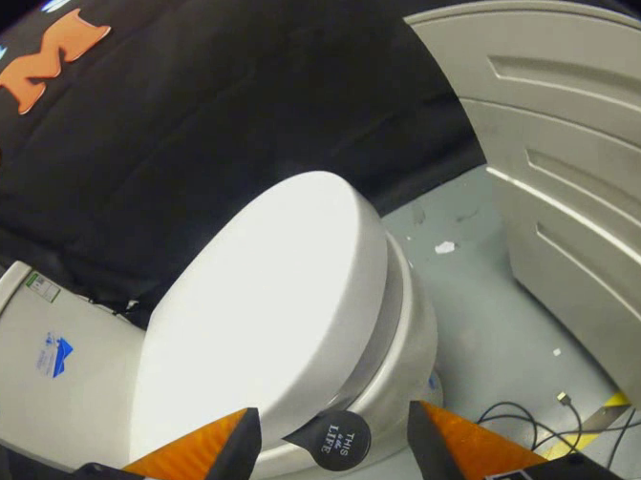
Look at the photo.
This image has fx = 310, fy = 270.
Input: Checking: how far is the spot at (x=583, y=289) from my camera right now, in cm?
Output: 31.1
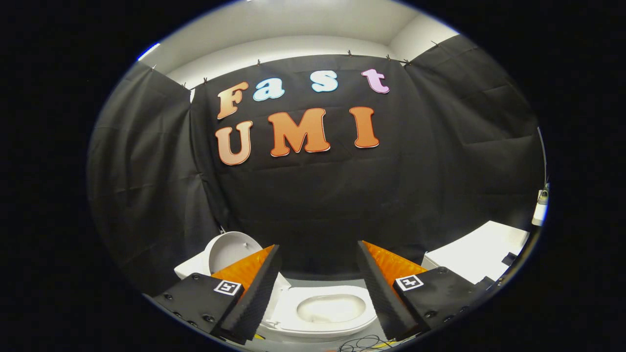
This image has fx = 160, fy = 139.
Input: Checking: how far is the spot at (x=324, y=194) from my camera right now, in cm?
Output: 103.8
